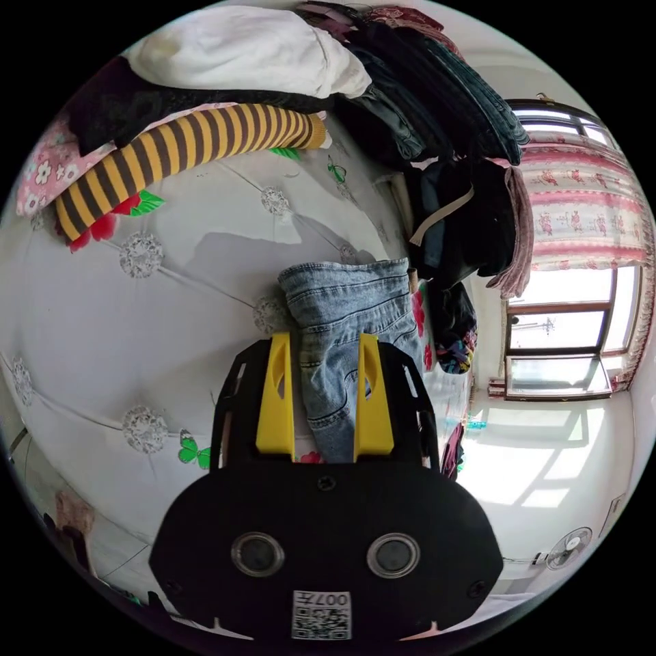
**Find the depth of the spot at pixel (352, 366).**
Approximately 0.195 m

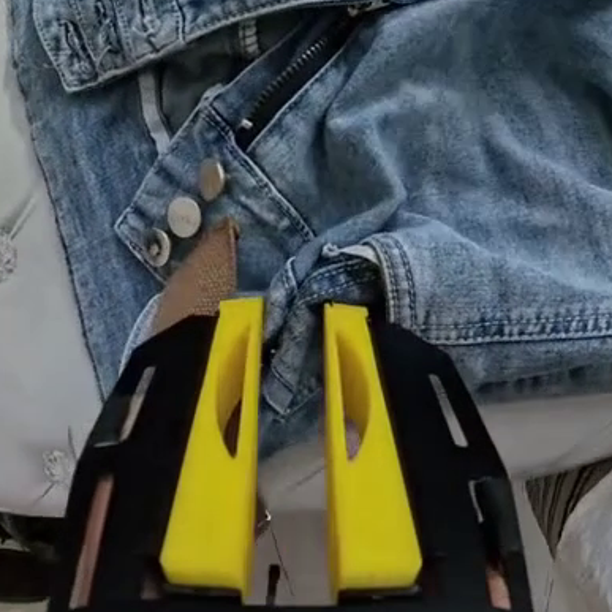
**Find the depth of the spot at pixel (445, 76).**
Approximately 0.172 m

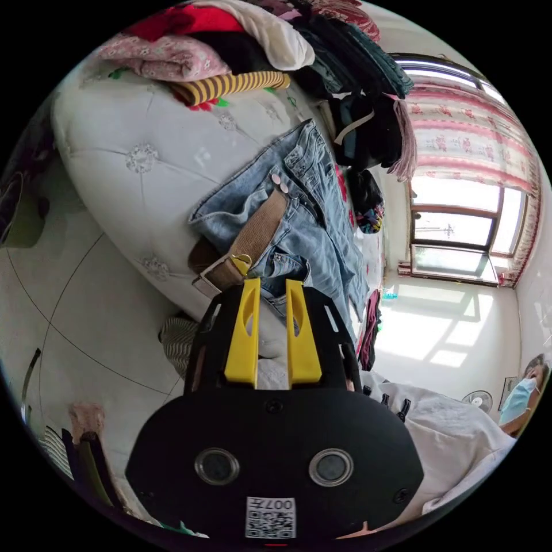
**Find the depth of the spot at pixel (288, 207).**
Approximately 0.247 m

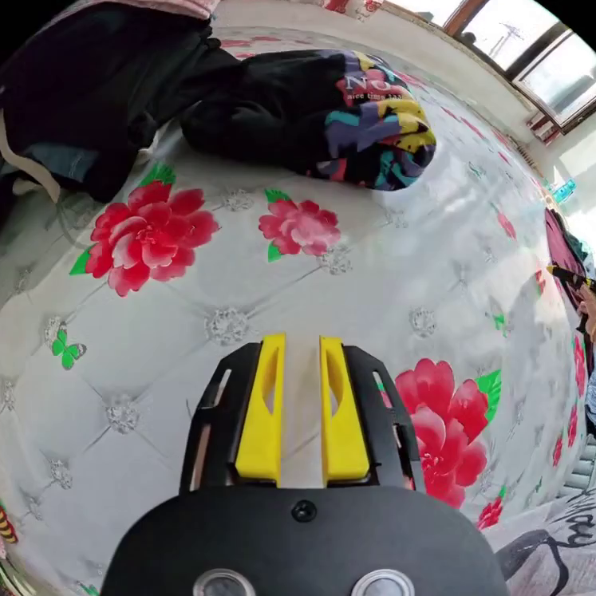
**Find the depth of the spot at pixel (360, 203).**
Approximately 0.260 m

